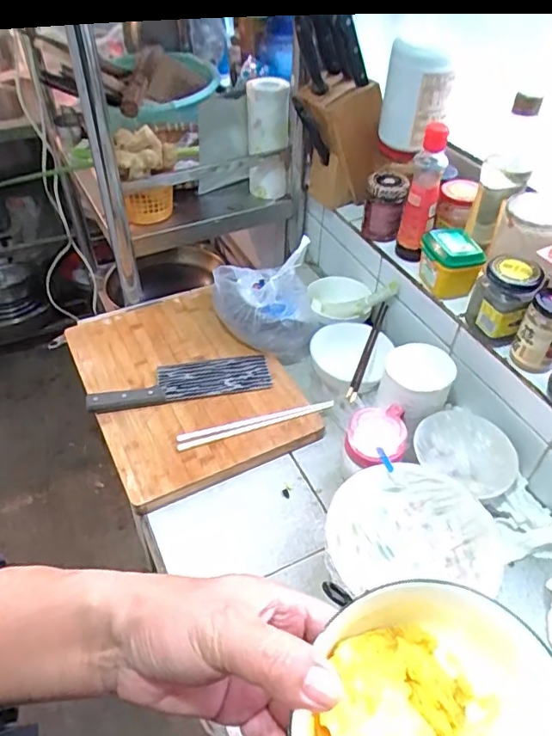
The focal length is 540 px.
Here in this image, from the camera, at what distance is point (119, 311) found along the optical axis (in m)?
0.98

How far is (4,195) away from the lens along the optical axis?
1.77m

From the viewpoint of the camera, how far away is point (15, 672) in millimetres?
287

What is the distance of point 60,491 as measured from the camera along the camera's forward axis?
1.65 metres

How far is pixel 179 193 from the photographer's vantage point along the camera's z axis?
1.01m

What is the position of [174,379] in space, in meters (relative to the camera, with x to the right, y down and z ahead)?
(-0.158, 0.018, 0.840)

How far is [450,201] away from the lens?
82.6cm

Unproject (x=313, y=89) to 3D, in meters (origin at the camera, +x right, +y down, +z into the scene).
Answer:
(0.060, -0.446, 0.866)

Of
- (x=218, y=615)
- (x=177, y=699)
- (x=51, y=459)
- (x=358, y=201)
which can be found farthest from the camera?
(x=51, y=459)

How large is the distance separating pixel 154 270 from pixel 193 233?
469 mm

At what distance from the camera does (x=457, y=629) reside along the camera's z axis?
28.7cm

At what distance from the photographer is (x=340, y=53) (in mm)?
831

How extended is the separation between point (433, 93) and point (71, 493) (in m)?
1.45

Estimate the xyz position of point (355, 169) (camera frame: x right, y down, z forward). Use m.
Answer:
(0.135, -0.338, 0.920)

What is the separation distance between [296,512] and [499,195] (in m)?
0.52

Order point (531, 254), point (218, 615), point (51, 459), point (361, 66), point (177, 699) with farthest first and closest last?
point (51, 459)
point (361, 66)
point (531, 254)
point (177, 699)
point (218, 615)

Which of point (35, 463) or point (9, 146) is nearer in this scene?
point (9, 146)

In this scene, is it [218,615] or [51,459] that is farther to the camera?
[51,459]

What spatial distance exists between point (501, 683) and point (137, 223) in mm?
881

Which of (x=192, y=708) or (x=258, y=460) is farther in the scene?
(x=258, y=460)

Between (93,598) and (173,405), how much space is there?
0.54m

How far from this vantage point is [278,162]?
0.98 m

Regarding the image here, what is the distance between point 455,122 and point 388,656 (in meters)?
0.75
